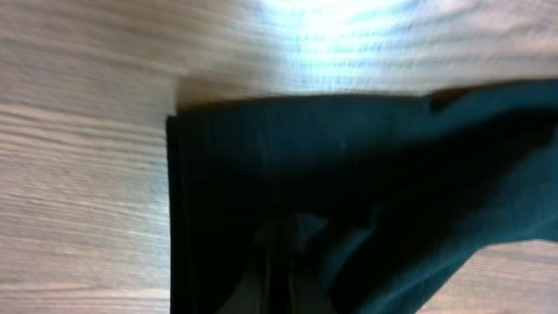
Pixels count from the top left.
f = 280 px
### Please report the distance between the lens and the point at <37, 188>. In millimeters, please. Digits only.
203

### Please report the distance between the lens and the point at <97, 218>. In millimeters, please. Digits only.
220

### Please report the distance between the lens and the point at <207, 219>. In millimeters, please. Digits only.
215

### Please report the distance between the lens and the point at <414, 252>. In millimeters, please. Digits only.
224

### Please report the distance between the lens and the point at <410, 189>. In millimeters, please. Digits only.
228

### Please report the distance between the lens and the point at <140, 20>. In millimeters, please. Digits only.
162

